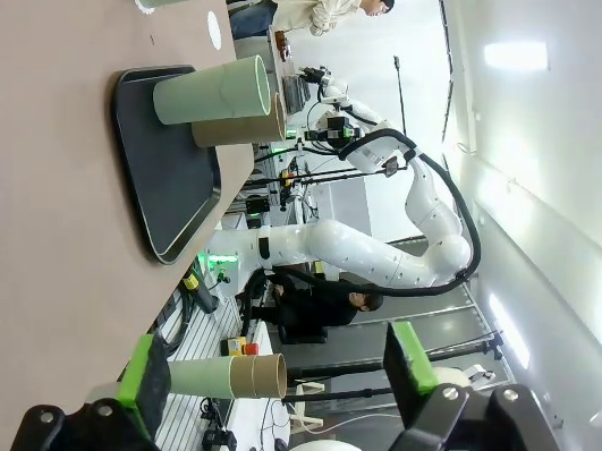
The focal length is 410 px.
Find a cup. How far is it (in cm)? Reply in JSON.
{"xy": [231, 90], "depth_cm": 53.6}
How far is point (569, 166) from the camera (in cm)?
235.3
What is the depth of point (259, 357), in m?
0.72
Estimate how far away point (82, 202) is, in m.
0.38
